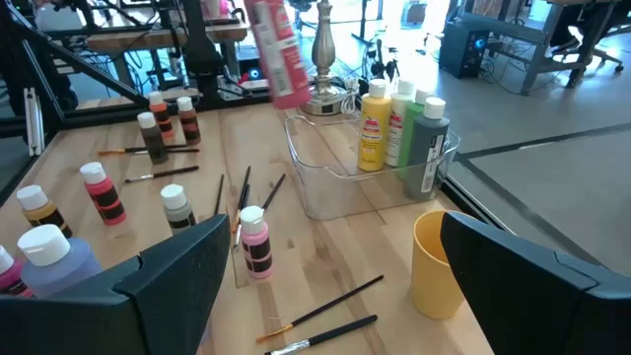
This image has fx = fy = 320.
(1) Which horizontal direction in the frame leads the white cap at pixel (42, 243) to the green paint bottle at pixel (415, 107)? Answer in JSON.
Solution: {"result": "right"}
(2) To reach the green paint bottle at pixel (415, 107), which vertical direction in the picture must the white cap at pixel (42, 243) travel? Answer in JSON.
Solution: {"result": "up"}
(3) Regarding the picture, is the yellow paint bottle at pixel (376, 102) down or up from the white cap at pixel (42, 243)? Answer in JSON.
Solution: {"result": "up"}
(4) In which horizontal direction in the image should the gripper be moved to increase its clearance from the yellow paint bottle at pixel (376, 102)? Answer in JSON.
Solution: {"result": "left"}
(5) The green paint bottle at pixel (415, 107) stays put; to reach it, must the white cap at pixel (42, 243) move farther from the camera or closer to it? Answer in JSON.
Solution: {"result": "farther"}
(6) i need to know: does the yellow paint bottle at pixel (376, 102) go farther from the camera or closer to the camera when it's moved to the white cap at pixel (42, 243)? Answer in JSON.
Solution: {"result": "closer"}
